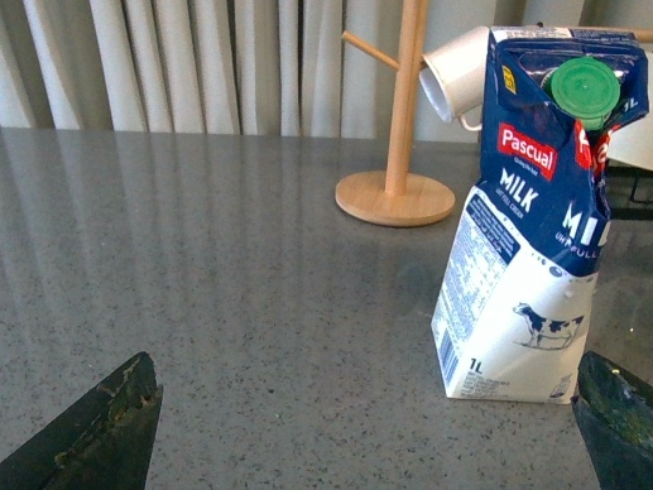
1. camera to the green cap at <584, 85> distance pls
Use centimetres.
The camera is 21.9 centimetres from the green cap at <584, 85>.
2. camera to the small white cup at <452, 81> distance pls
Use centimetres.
The camera is 45.1 centimetres from the small white cup at <452, 81>.
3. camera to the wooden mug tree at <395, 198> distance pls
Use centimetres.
The camera is 52.5 centimetres from the wooden mug tree at <395, 198>.
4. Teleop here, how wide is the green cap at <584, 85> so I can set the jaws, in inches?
It measures about 1.2 inches.
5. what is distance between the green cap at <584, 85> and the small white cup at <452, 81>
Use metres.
Just about 0.246 metres.
